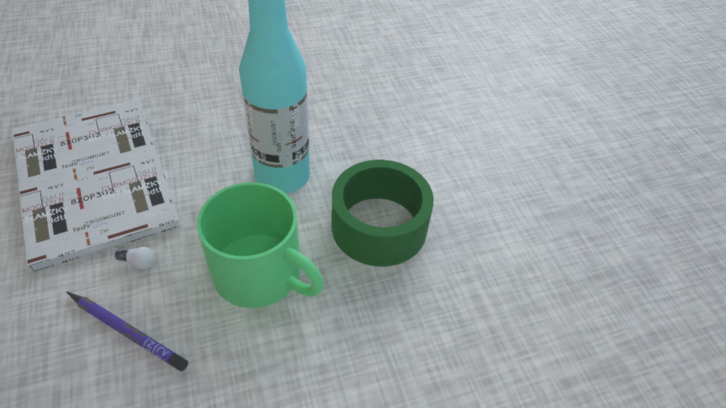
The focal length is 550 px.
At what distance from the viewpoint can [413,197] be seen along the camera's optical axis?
0.553 m

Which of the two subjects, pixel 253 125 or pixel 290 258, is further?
pixel 253 125

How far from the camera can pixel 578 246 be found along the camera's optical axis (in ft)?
1.820

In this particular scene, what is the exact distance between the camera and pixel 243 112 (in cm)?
66.3

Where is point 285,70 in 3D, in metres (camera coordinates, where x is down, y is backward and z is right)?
(-0.115, -0.472, -0.066)

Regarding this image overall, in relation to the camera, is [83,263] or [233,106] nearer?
[83,263]

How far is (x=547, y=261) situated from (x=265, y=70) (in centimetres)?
32.2

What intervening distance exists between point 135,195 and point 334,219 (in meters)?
0.206

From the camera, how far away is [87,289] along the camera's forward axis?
496mm

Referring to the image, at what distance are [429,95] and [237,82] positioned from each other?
0.246 meters

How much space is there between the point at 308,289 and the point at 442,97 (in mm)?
342

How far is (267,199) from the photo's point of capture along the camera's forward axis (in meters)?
0.497

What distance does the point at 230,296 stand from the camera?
48.3 cm

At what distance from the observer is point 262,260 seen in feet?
1.446

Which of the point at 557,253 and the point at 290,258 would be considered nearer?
the point at 290,258

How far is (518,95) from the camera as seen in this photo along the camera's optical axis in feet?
2.330

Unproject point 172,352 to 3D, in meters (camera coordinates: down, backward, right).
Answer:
(0.122, -0.452, -0.156)
